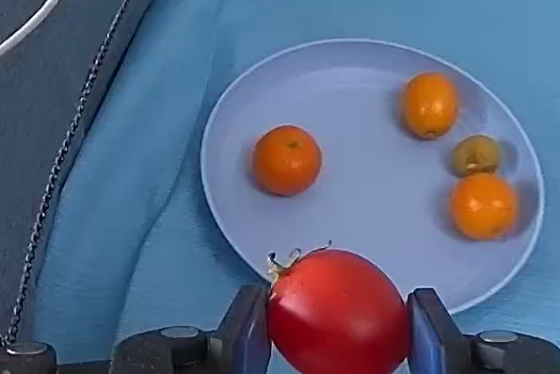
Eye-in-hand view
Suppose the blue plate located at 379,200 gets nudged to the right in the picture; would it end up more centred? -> no
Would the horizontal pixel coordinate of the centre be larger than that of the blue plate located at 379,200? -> no
